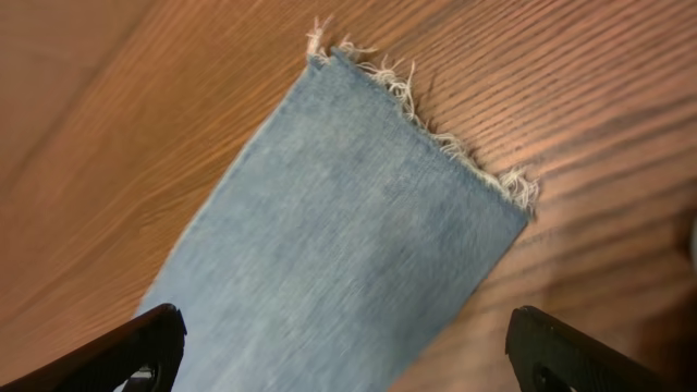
the point at (493, 138) vs the point at (245, 273), which is further away the point at (245, 273)
Which object lies further away from the lens, the point at (47, 47) or the point at (576, 357)? the point at (47, 47)
how far away is the point at (418, 298) from the camera in this shot 0.168 m
Work out how far the point at (176, 134) is from the camera's viewpoint. 0.268 m
What depth would a depth sensor at the camera report for the point at (640, 246)? 0.127 m
